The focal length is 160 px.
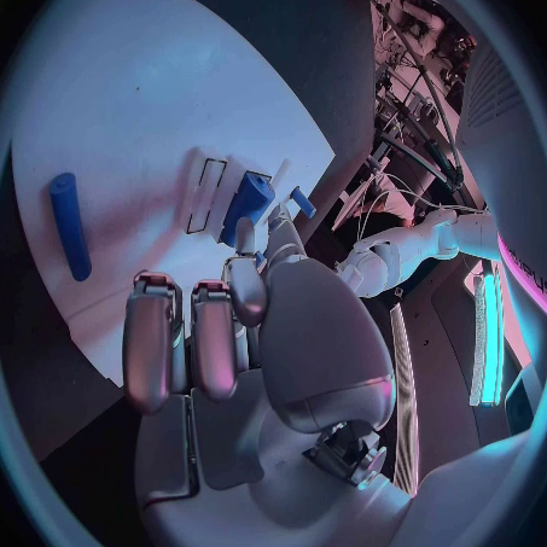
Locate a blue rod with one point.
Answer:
[70, 223]

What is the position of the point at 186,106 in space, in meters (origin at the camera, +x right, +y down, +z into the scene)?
(-0.049, -0.075, 0.065)

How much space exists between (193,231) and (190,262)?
51 mm

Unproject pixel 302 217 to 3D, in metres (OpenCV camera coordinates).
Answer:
(0.075, -0.115, 0.408)

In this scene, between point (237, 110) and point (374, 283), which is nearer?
point (237, 110)

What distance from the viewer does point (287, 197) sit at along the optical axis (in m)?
0.24

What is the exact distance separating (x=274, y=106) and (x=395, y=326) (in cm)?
294.8

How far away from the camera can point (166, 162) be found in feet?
0.26

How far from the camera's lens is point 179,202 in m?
0.11

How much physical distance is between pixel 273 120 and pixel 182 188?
0.294 ft

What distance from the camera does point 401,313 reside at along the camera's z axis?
7.100 feet

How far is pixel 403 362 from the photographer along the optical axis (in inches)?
63.68

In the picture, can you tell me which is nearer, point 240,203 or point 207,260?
point 240,203

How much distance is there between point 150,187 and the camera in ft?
0.27

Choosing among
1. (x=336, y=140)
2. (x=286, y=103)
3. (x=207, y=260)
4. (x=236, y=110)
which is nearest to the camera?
(x=236, y=110)

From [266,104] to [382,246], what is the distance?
1.130ft

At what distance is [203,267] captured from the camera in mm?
195

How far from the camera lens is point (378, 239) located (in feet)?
1.08
